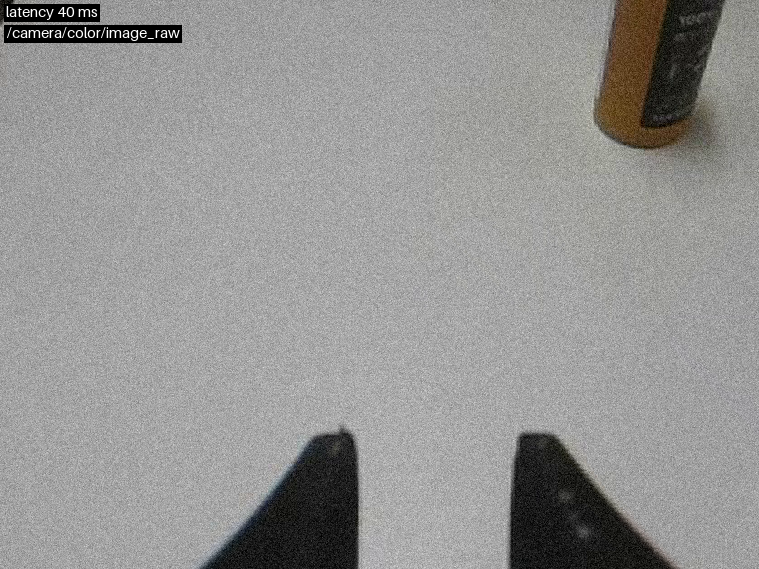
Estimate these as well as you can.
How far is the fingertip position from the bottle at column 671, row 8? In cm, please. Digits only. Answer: 29.9
